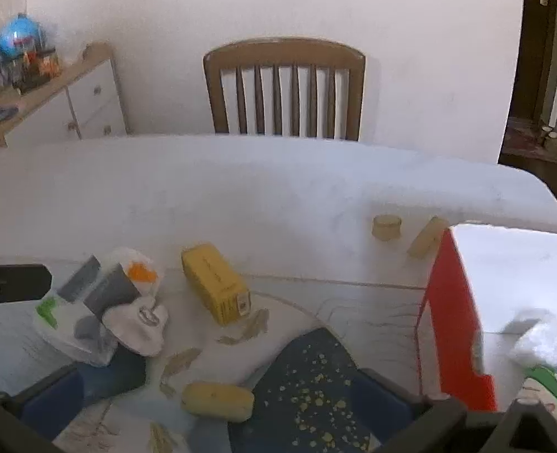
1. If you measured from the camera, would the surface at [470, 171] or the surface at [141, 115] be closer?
surface at [470, 171]
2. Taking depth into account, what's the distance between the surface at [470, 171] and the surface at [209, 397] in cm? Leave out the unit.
47.8
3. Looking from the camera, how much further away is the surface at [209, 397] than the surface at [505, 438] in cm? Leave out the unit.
20.4
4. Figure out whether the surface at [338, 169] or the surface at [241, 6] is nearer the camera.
surface at [338, 169]
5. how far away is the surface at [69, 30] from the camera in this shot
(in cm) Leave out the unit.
114.2
